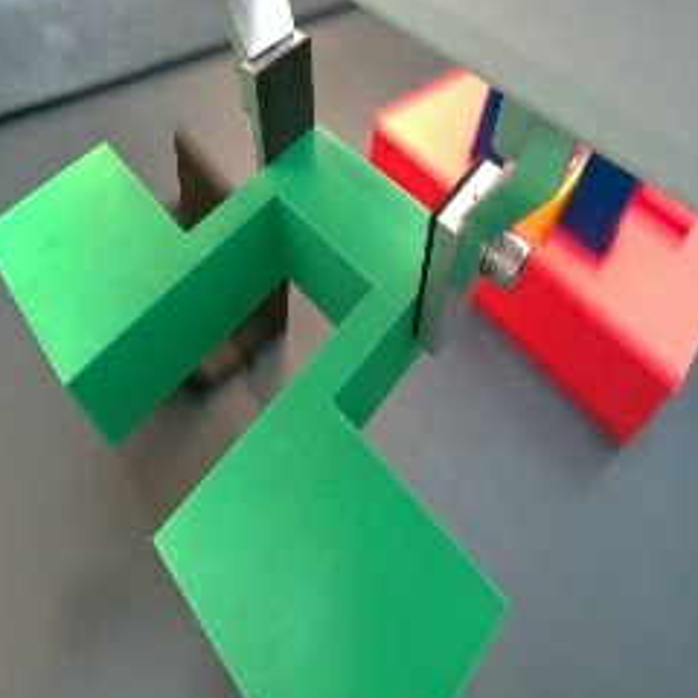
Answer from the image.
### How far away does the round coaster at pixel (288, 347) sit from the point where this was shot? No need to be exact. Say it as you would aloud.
Not in frame.

### What distance is the surface at (597, 638) from the camera at? No need to be exact. Say it as you would aloud.
Twenty-three centimetres.

### bright green plastic block visible? Write 1 for yes and 0 for no.
1

### What's the range from the camera to the surface at (111, 661)? No need to be exact. Say it as you would aloud.
Nineteen centimetres.

